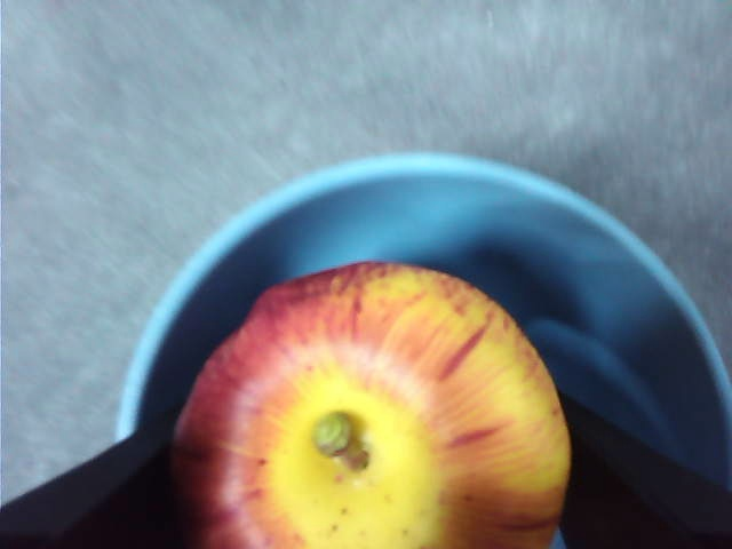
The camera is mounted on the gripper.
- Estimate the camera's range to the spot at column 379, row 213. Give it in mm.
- around 125 mm
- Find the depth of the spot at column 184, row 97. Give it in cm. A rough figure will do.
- around 17 cm
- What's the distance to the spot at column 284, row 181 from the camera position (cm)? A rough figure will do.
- around 17 cm
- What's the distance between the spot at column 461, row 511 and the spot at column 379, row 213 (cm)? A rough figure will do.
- around 7 cm
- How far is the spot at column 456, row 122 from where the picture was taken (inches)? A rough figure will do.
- around 6 in
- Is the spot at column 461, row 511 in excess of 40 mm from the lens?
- yes
